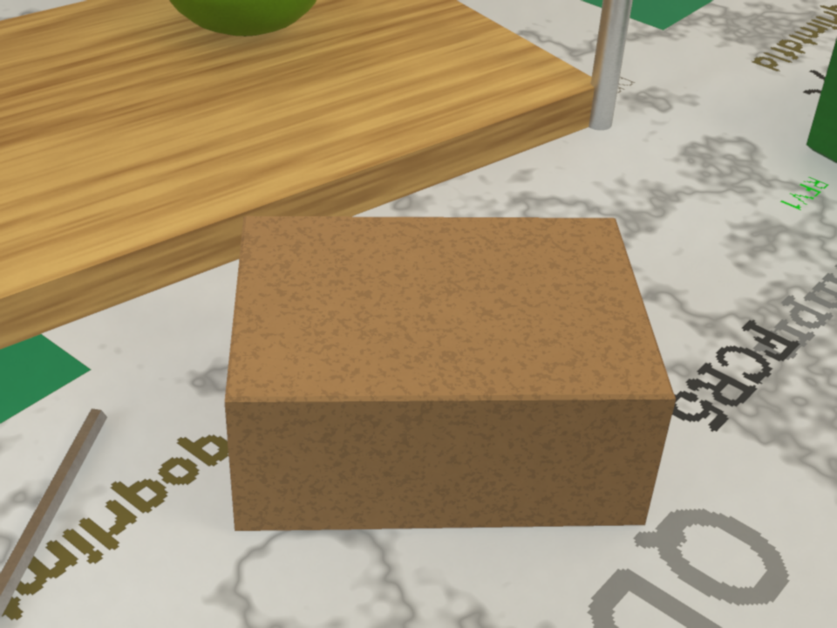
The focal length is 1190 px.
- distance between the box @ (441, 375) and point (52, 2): 12.4 inches.
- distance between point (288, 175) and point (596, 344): 5.3 inches.
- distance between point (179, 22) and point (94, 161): 4.0 inches.
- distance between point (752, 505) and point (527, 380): 2.9 inches.
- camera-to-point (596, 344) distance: 10.4 inches.
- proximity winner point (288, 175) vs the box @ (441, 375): The box @ (441, 375).
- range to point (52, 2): 19.2 inches.
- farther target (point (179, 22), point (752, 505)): Point (179, 22).
